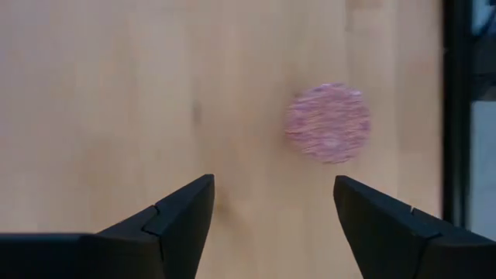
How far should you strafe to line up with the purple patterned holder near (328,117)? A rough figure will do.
0.05 m right, more or less.
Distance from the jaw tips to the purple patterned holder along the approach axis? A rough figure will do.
0.09 m along the approach axis.
